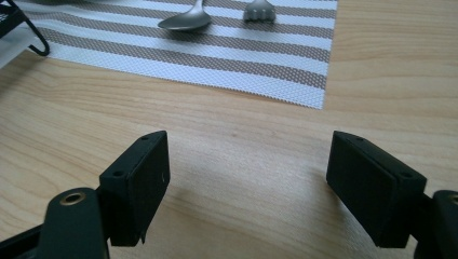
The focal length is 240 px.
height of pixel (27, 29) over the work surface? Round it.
Around 2cm.
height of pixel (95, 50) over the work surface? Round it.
Around 0cm.
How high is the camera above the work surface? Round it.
Around 11cm.
